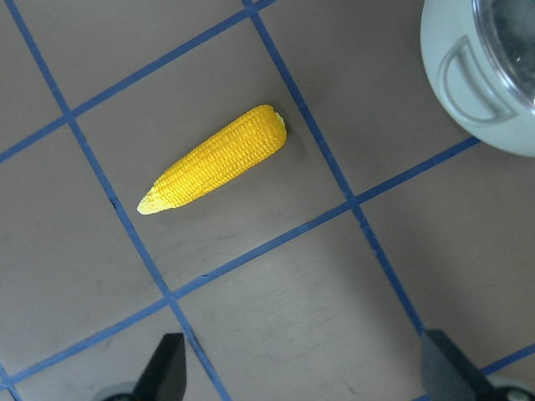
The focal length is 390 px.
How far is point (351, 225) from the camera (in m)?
0.43
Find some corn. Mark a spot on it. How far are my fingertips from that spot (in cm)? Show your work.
Where the fingertips would meet: at (299, 340), depth ≈ 16.0 cm
Corn: at (252, 138), depth ≈ 38.4 cm
Ahead = object depth − fingertip depth = 38.4 − 16.0 = 22.4 cm
Right of the fingertips ≈ -3.1 cm
Down from the fingertips ≈ -12.0 cm
Total distance = √(ahead² + right² + down²) = √(22.4² + (-3.1)² + (-12.0)²) = 25.6 cm
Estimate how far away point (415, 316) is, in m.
0.43
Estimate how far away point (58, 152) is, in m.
0.45
